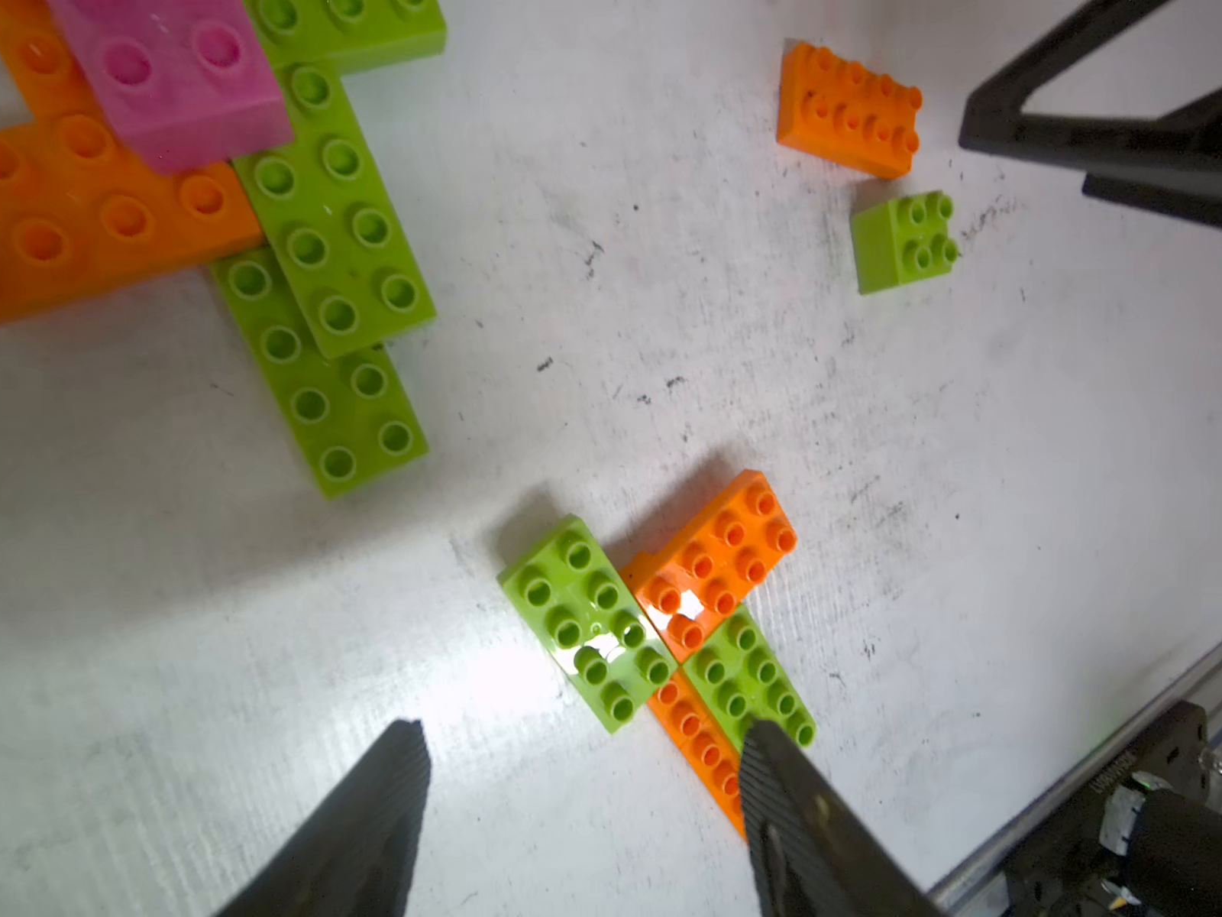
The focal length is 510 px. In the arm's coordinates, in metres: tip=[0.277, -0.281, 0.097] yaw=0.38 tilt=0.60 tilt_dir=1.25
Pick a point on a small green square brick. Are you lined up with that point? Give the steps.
Small green square brick: pixel (565, 587)
Where the gripper would land if lowered straight down: (486, 613)
Offset right in the picture ≈ 0.022 m
Offset up in the picture ≈ 0.011 m
Picture right, in the arm's axes = (cos(yaw), sin(yaw)) = (cos(0.38), sin(0.38)) = (0.929, 0.371)
Picture up, in the arm's axes = (-sin(yaw), cos(yaw)) = (-0.371, 0.929)
Move = offset right × picture right + offset up × picture up = 0.022 × (0.929, 0.371) + 0.011 × (-0.371, 0.929) = (0.016, 0.018) m
Goal = tip + move = (0.277, -0.281) + (0.016, 0.018) = (0.293, -0.263) m
Length of the move = √(0.016² + 0.018²) = 0.024 m
Lined up (within 0.02 m)? 0.024 ≥ 0.02, so no
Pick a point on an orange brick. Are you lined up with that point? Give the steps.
Orange brick: pixel (845, 119)
Where the gripper would land if lowered straight down: (486, 613)
Offset right in the picture ≈ 0.134 m
Offset up in the picture ≈ 0.167 m
Picture right, in the arm's axes = (cos(yaw), sin(yaw)) = (cos(0.38), sin(0.38)) = (0.929, 0.371)
Picture up, in the arm's axes = (-sin(yaw), cos(yaw)) = (-0.371, 0.929)
Move = offset right × picture right + offset up × picture up = 0.134 × (0.929, 0.371) + 0.167 × (-0.371, 0.929) = (0.063, 0.205) m
Goal = tip + move = (0.277, -0.281) + (0.063, 0.205) = (0.340, -0.076) m
Length of the move = √(0.063² + 0.205²) = 0.214 m
Lined up (within 0.02 m)? 0.214 ≥ 0.02, so no
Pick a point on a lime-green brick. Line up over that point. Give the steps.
Lime-green brick: pixel (341, 399)
Where the gripper would land if lowered straight down: (486, 613)
Offset right in the picture ≈ -0.042 m
Offset up in the picture ≈ 0.064 m
Picture right, in the arm's axes = (cos(yaw), sin(yaw)) = (cos(0.38), sin(0.38)) = (0.929, 0.371)
Picture up, in the arm's axes = (-sin(yaw), cos(yaw)) = (-0.371, 0.929)
Move = offset right × picture right + offset up × picture up = -0.042 × (0.929, 0.371) + 0.064 × (-0.371, 0.929) = (-0.063, 0.044) m
Goal = tip + move = (0.277, -0.281) + (-0.063, 0.044) = (0.214, -0.237) m
Length of the move = √((-0.063)² + 0.044²) = 0.077 m
Lined up to begin with (within 0.02 m)? 0.077 ≥ 0.02, so no
